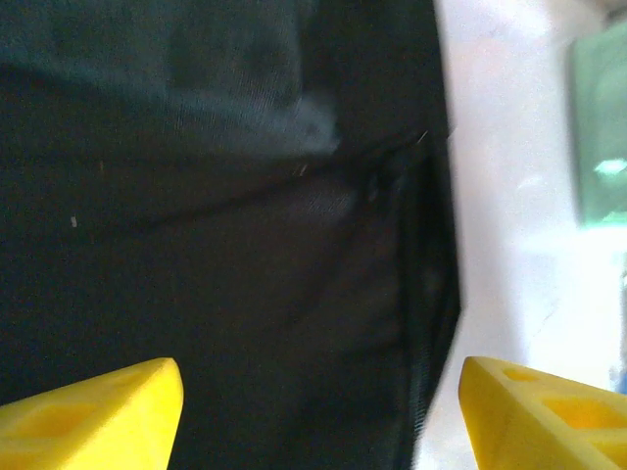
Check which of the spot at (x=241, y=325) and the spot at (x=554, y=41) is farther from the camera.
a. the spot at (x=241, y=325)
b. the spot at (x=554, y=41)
b. the spot at (x=554, y=41)
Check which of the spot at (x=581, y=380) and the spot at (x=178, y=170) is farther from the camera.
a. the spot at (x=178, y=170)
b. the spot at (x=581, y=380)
b. the spot at (x=581, y=380)
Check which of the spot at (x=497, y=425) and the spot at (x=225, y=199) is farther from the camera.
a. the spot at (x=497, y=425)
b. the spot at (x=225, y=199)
b. the spot at (x=225, y=199)
